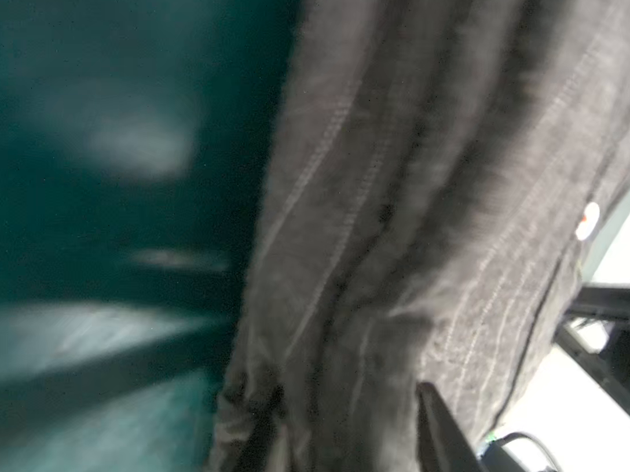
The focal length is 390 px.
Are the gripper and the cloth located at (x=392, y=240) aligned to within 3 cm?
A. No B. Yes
A
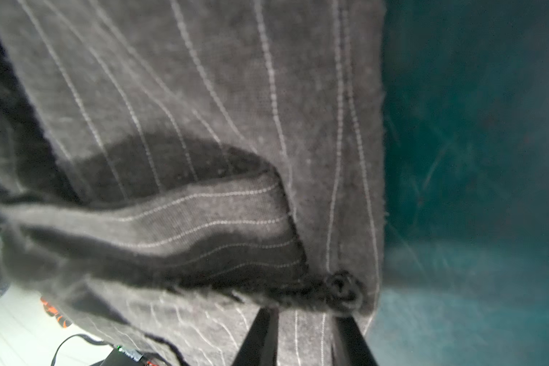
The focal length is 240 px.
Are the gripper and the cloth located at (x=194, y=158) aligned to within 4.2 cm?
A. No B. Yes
A
